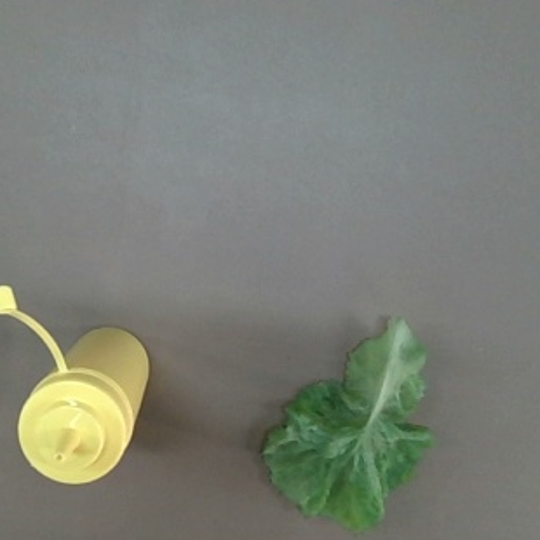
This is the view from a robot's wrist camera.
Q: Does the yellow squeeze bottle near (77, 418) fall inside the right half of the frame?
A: No.
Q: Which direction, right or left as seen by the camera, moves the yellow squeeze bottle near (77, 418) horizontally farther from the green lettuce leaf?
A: Left.
